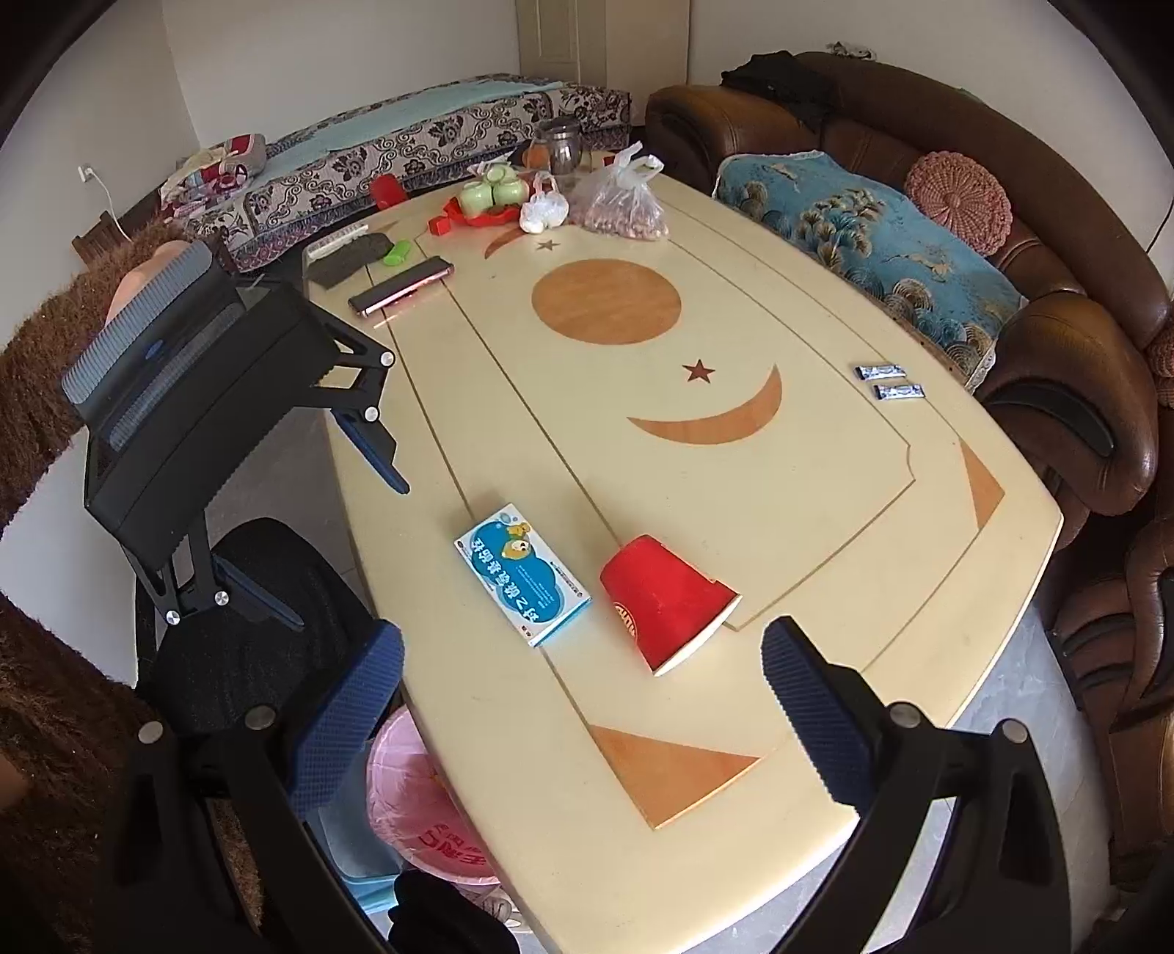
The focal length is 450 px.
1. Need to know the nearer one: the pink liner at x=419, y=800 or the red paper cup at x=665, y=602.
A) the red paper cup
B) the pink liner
A)
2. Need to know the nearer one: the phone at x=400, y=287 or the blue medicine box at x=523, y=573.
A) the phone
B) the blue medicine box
B)
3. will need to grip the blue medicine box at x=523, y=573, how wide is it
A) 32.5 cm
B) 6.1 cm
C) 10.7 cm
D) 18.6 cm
B)
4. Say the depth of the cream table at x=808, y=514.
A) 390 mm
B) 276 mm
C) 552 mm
A)
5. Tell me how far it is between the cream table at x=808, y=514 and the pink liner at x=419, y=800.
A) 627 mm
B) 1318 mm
A)
